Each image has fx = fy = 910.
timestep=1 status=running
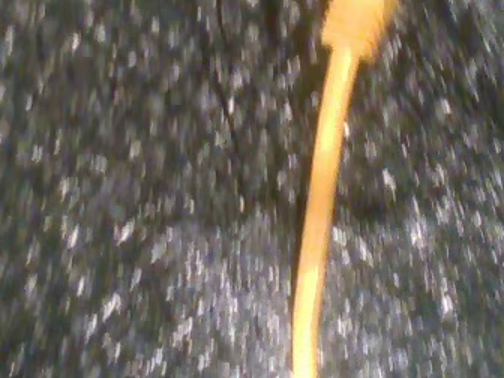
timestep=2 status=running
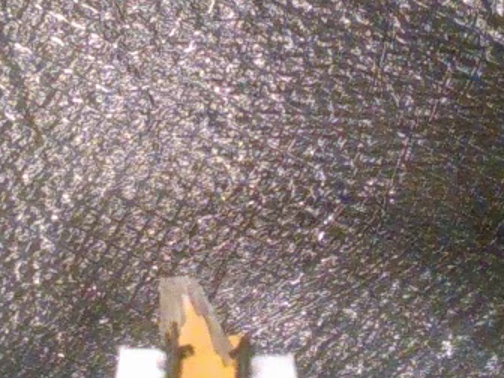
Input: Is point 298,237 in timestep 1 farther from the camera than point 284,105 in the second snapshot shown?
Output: no
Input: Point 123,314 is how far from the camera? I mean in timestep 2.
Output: 351 mm
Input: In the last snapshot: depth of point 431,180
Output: 367 mm
